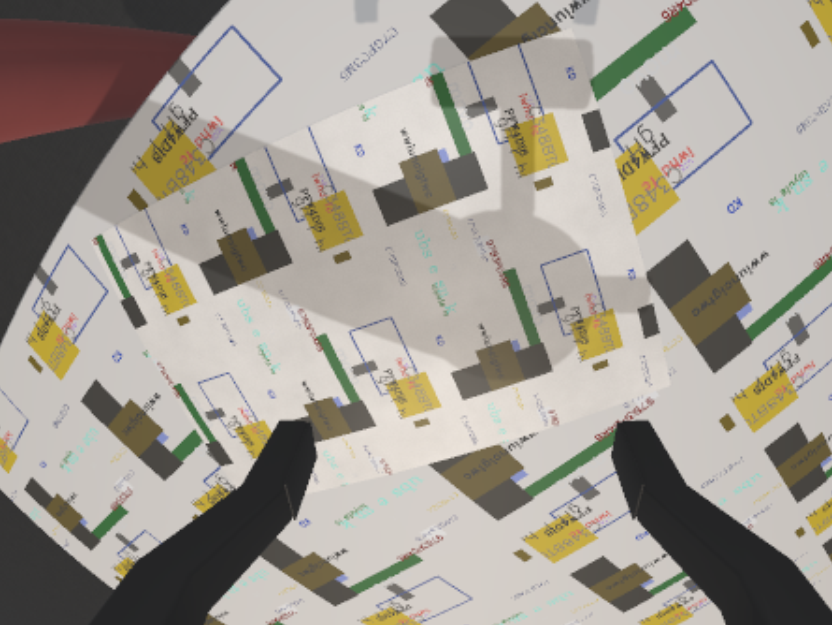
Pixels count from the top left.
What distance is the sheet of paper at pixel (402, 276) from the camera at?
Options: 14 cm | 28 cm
28 cm
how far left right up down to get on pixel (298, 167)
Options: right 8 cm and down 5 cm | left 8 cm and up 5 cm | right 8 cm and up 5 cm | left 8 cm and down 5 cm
left 8 cm and up 5 cm
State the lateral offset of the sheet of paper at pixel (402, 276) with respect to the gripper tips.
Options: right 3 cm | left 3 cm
left 3 cm
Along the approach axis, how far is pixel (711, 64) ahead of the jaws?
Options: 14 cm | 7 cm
14 cm
